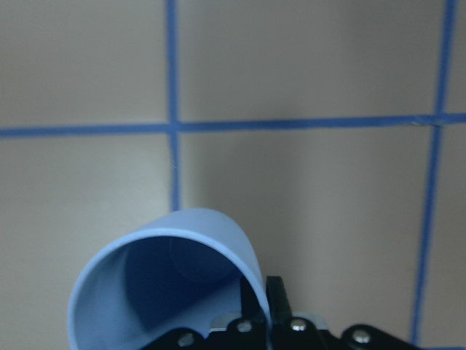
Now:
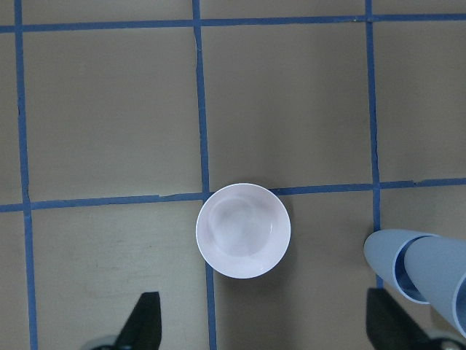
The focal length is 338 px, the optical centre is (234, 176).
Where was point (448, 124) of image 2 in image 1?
out of view
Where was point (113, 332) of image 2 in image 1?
out of view
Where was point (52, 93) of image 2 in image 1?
out of view
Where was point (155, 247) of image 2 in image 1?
out of view
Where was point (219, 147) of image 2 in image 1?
hidden
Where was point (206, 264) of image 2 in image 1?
out of view
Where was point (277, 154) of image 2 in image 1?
hidden
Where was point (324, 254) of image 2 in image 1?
out of view
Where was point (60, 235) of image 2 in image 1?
out of view
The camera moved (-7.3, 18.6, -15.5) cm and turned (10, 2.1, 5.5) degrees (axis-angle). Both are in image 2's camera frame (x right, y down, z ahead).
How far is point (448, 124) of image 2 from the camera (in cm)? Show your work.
Same point in image 1: out of view, so can't triangulate
Depth by eye ≈ 48.6 cm
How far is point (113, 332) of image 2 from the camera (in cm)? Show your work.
Same point in image 1: out of view, so can't triangulate
Depth by eye ≈ 46.0 cm
